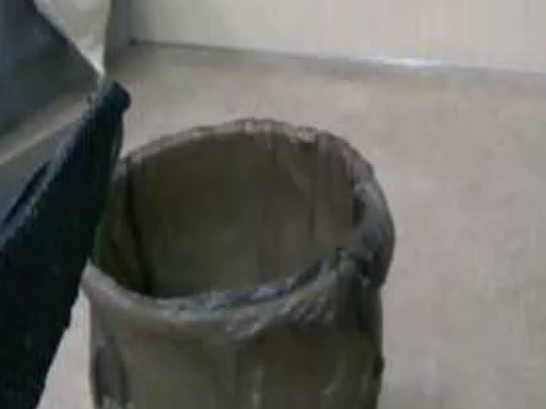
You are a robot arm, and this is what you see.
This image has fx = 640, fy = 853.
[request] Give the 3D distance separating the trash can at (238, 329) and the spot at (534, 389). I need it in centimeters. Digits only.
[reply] 44.4
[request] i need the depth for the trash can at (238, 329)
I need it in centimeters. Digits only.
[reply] 40.9
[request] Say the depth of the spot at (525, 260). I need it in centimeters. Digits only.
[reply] 89.4
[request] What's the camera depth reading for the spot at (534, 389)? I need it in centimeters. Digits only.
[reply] 70.4
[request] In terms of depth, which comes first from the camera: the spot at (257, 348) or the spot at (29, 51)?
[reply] spot at (257, 348)
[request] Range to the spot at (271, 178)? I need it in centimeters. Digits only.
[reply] 64.1
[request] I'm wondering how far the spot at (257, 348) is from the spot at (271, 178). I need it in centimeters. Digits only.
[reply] 24.1
